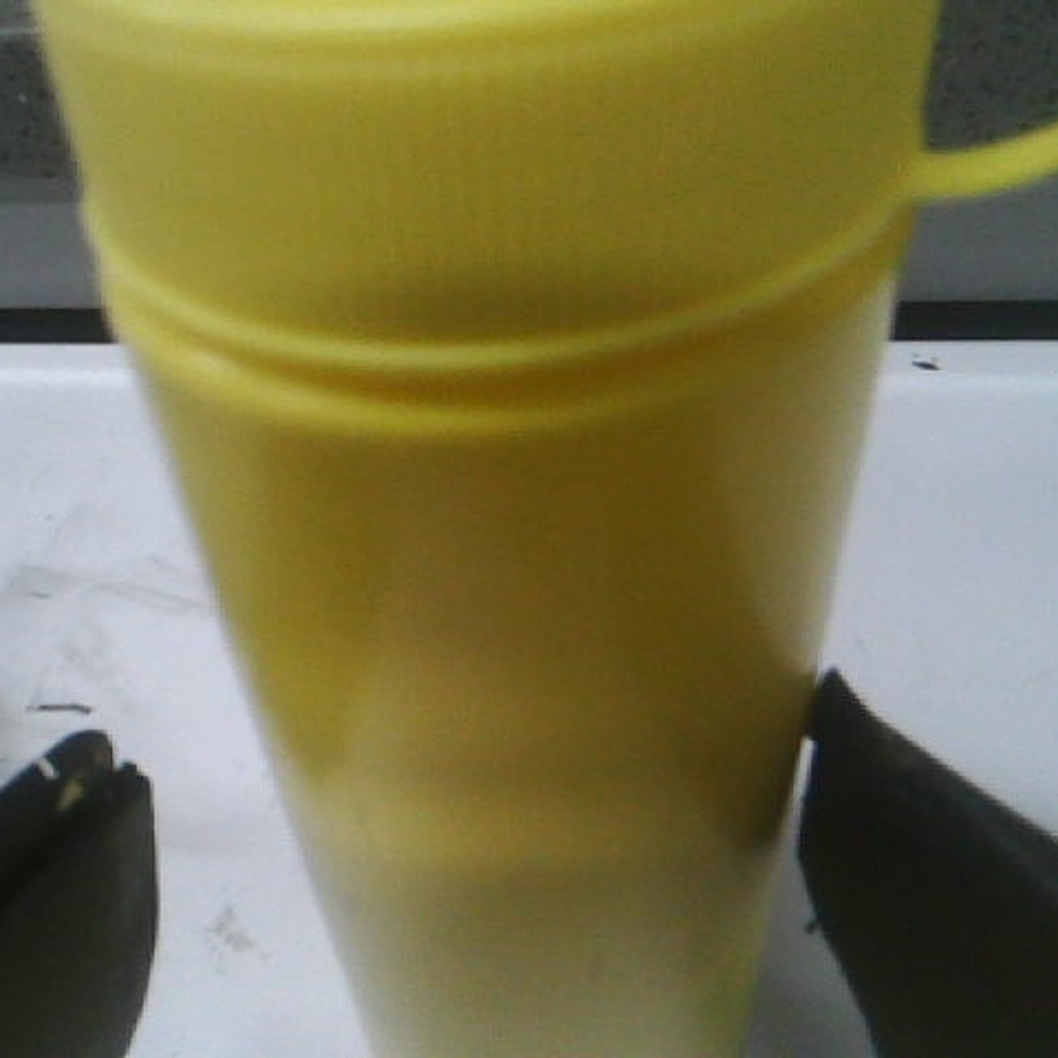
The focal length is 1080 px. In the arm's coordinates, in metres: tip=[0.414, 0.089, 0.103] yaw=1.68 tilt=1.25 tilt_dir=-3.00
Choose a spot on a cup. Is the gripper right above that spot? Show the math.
Cup: at (501, 296)
Going straight down, the gripper lands at: (475, 801)
Gap right in the image ≈ 0.008 m
Gap up in the image ≈ 0.001 m
Image right, in the arm's axes = (cos(yaw), sin(yaw)) = (cos(1.68), sin(1.68)) = (-0.109, 0.994)
Image up, in the arm's axes = (-sin(yaw), cos(yaw)) = (-0.994, -0.109)
Move = gap right × image right + gap up × image up = 0.008 × (-0.109, 0.994) + 0.001 × (-0.994, -0.109) = (-0.002, 0.008) m
Goal = tip + move = (0.414, 0.089) + (-0.002, 0.008) = (0.412, 0.097) m
Length of the move = √((-0.002)² + 0.008²) = 0.008 m
Lined up (within 0.02 m)? 0.008 < 0.02, so yes
